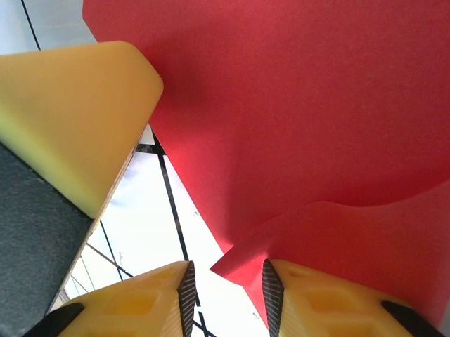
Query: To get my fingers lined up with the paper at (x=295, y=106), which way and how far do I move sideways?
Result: For the paper at (x=295, y=106): 15 mm right.
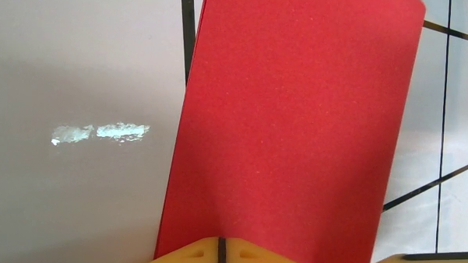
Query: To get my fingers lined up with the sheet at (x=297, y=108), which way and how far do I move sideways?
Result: For the sheet at (x=297, y=108): 25 mm right.
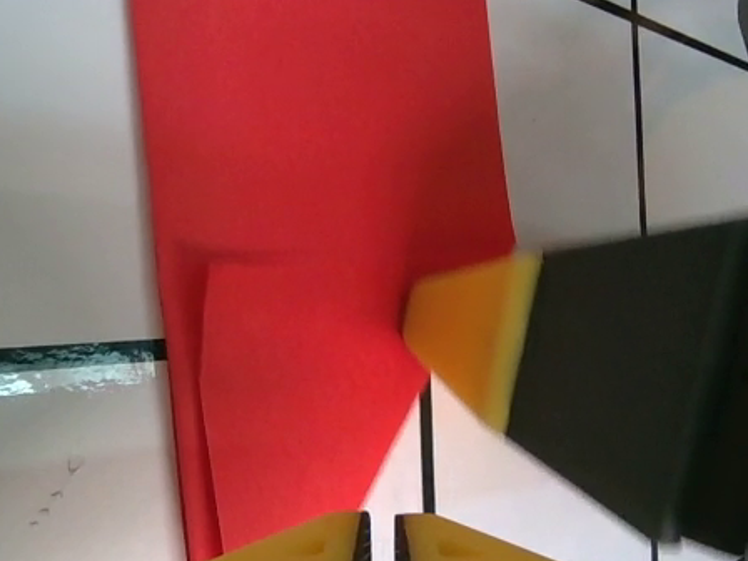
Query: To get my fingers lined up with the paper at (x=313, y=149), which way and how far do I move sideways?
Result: For the paper at (x=313, y=149): 15 mm left.
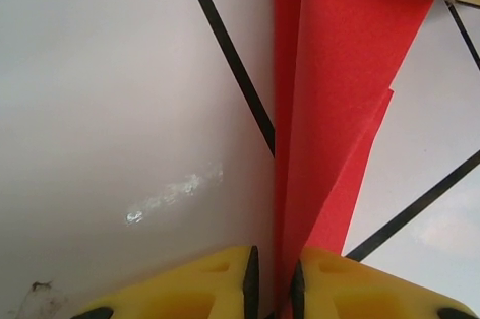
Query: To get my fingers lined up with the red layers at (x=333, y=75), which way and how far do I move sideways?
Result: For the red layers at (x=333, y=75): 13 mm right.
